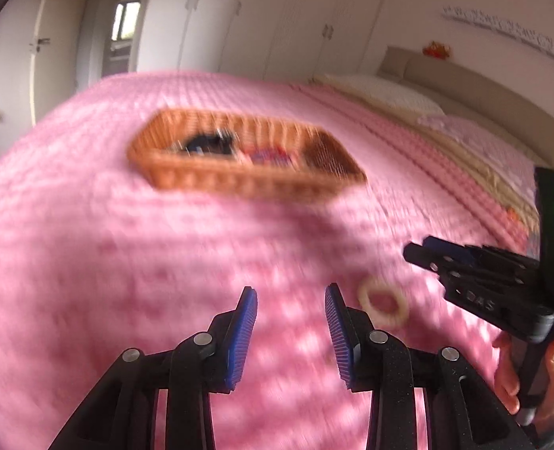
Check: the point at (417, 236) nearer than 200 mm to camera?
no
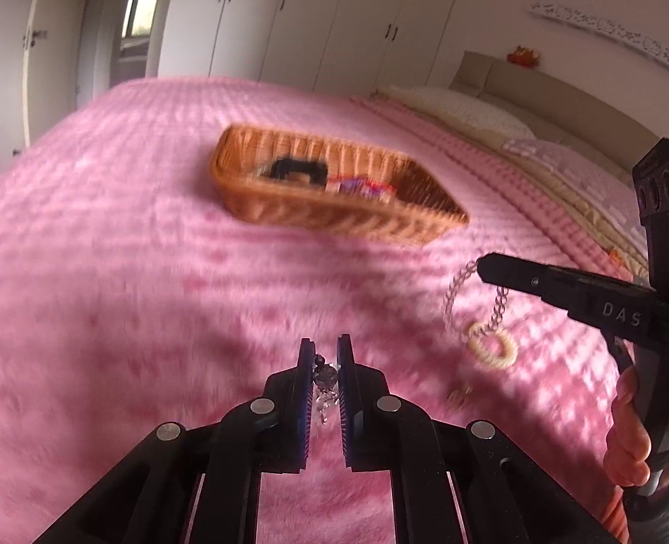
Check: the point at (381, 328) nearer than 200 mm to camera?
no
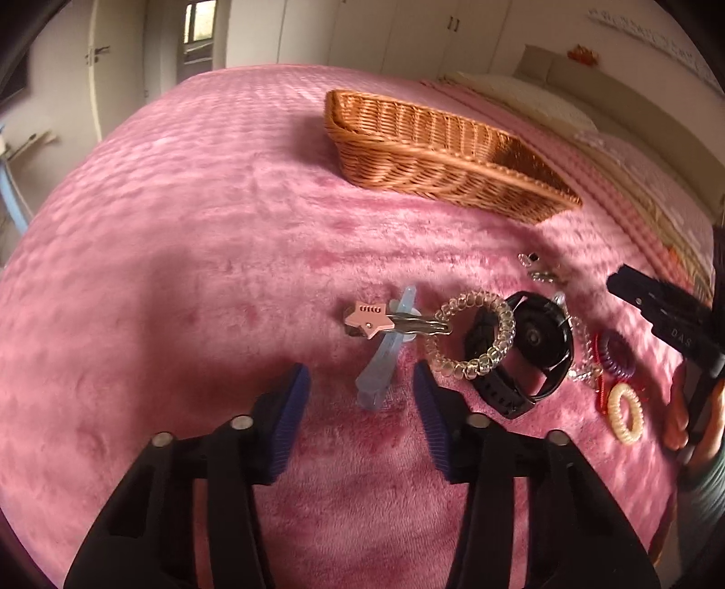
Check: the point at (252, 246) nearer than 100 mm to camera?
no
